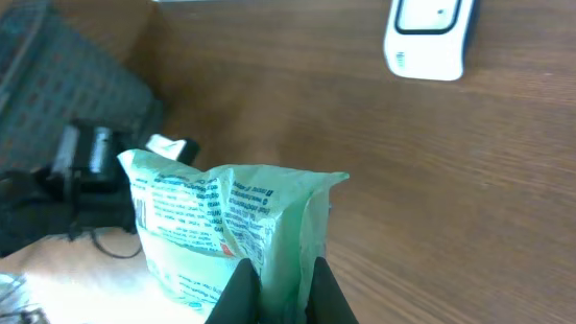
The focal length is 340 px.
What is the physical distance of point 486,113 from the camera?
393 mm

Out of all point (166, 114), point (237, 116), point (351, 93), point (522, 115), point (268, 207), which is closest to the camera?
point (268, 207)

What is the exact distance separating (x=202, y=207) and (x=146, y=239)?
41 mm

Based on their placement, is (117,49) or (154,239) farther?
(117,49)

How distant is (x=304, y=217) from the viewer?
81mm

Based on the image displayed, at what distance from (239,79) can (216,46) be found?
13.5 cm

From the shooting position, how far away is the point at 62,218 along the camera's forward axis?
0.346 meters

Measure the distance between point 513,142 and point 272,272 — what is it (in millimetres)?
383

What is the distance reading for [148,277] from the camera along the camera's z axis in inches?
23.36

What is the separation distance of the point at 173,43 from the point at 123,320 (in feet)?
2.026

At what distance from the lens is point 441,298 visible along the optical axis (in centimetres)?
35.7

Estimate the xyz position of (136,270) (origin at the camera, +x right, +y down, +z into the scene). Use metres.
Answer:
(-0.280, 0.199, 0.616)

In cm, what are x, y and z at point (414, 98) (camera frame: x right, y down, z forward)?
(16.5, -8.3, 44.5)

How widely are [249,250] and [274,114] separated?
486mm

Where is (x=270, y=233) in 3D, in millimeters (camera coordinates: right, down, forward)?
(-4, 17, 79)

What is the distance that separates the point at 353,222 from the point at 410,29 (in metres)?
0.244

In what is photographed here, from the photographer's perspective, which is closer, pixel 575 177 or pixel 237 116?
pixel 575 177

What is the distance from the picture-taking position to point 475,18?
1.431 ft

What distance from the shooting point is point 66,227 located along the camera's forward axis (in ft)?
1.148

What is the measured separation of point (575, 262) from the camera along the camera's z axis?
31.3cm

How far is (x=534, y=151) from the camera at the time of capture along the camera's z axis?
35.7cm

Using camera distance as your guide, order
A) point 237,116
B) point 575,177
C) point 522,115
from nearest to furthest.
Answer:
point 575,177
point 522,115
point 237,116

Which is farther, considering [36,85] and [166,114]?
[166,114]
